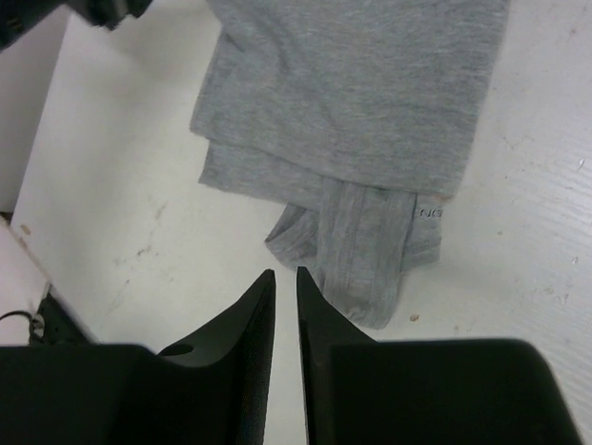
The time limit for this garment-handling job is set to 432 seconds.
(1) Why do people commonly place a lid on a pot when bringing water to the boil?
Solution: A lid traps heat and steam, so the water boils sooner and less energy is used.
(2) Is point x=270, y=437 or is point x=42, y=62 the farther one from the camera?
Solution: point x=42, y=62
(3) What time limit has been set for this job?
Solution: 432 seconds
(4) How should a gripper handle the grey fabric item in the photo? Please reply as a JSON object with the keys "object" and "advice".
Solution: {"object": "grey fabric item", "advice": "Pinch the cloth gently at an edge and lift slowly so that it does not snag or bunch up."}
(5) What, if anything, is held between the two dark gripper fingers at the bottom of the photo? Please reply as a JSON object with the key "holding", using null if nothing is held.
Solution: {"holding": null}
(6) Please identify which of point x=100, y=236 and point x=22, y=118 is nearest the camera.
Solution: point x=100, y=236
(7) Looking at this photo, what's the depth of the small label at x=432, y=213? (Unit: millimeters)
Solution: 216
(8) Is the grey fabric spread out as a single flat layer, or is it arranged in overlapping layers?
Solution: The grey fabric is arranged in overlapping layers.
